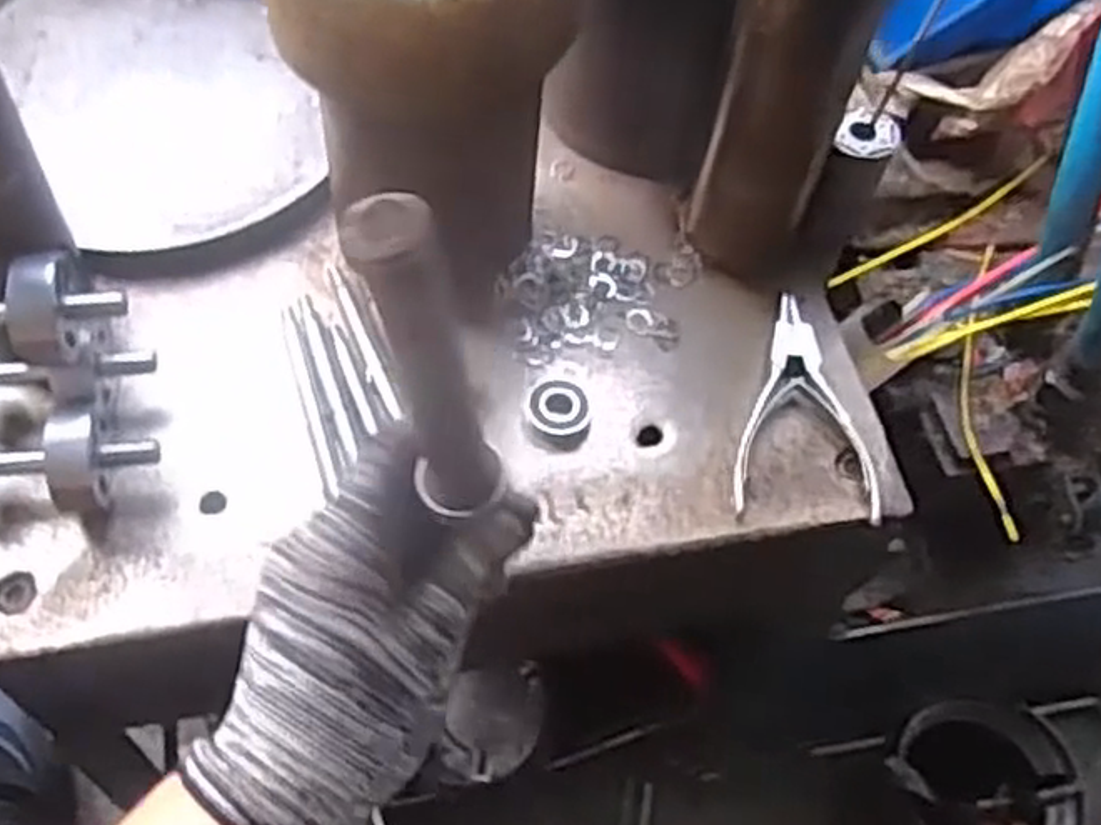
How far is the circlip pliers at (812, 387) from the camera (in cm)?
58.5
